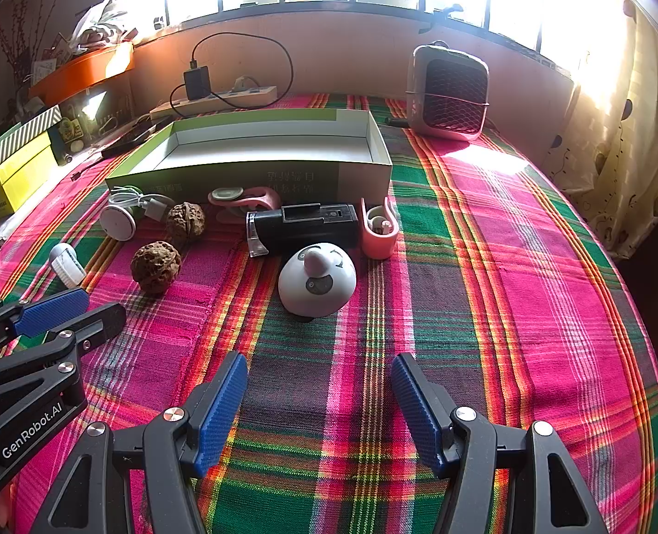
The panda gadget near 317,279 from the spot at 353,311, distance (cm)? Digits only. 2.7
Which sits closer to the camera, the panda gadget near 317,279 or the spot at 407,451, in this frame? spot at 407,451
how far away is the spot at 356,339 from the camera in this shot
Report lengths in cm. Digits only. 13.3
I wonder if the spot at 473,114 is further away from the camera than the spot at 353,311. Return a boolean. True
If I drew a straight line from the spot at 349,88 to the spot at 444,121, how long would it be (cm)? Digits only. 28.9
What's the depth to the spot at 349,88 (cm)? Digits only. 51.5
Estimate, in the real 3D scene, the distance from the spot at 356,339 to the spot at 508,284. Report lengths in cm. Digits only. 11.2
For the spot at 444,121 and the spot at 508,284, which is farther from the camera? spot at 444,121
